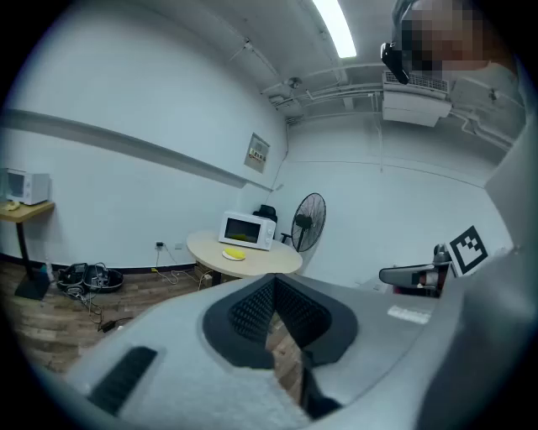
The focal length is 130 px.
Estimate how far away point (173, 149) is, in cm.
105.4
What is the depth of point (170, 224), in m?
1.312
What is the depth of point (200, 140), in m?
1.250
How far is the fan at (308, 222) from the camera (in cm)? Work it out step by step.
Actual size ≈ 38.9 cm
Endpoints: (295, 214), (321, 230)
Size in pixels = √((321 − 295)² + (230 − 214)²) = 31 px
Distance from the camera = focal length × actual size / size in pixels = 130 × 38.9 / 31 = 163.1 cm
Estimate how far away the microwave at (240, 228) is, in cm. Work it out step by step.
Actual size ≈ 42.5 cm
Endpoints: (221, 225), (273, 235)
Size in pixels = √((273 − 221)² + (235 − 225)²) = 53 px
Distance from the camera = focal length × actual size / size in pixels = 130 × 42.5 / 53 = 104.2 cm
